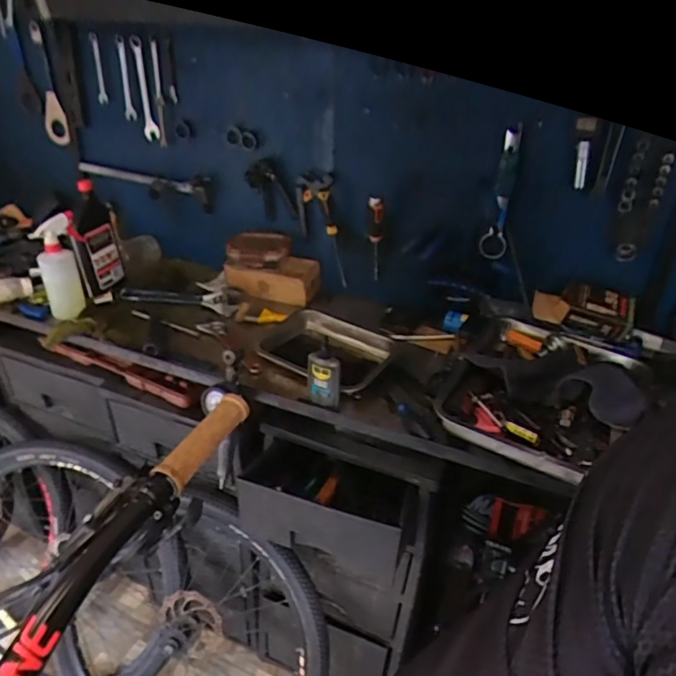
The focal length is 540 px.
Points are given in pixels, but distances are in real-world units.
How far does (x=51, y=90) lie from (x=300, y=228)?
0.741 m

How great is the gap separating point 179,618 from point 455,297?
906mm

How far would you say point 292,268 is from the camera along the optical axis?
4.016 feet

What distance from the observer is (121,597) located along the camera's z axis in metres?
1.402

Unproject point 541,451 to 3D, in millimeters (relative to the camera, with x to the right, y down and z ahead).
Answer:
(270, 152, 719)

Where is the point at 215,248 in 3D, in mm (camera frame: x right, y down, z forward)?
(-319, -232, 1406)

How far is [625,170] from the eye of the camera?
930mm

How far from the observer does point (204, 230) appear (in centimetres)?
137.2

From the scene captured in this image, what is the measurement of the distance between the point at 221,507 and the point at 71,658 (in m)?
0.522

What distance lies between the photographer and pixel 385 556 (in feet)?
2.970

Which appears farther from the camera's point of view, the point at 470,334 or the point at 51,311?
the point at 51,311

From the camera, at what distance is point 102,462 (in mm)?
1223

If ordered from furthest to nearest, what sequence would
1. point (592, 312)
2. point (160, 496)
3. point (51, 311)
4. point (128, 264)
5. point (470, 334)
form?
point (128, 264) > point (51, 311) > point (470, 334) > point (592, 312) > point (160, 496)

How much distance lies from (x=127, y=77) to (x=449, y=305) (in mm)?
915

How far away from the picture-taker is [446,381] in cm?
100.7

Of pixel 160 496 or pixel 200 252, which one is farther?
pixel 200 252

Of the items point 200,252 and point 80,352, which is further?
point 200,252

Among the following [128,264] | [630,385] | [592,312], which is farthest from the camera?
[128,264]

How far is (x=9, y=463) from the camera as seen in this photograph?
125.1 centimetres

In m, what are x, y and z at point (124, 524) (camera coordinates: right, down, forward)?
(-0.193, 0.168, 0.488)

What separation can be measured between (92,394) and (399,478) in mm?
720

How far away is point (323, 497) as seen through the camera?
1035mm

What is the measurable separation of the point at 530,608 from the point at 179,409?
924 mm
